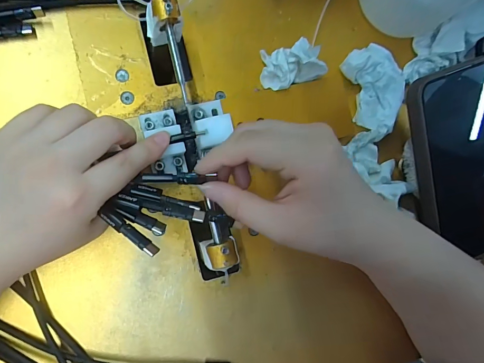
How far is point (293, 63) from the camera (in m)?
0.239
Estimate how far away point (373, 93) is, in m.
0.257
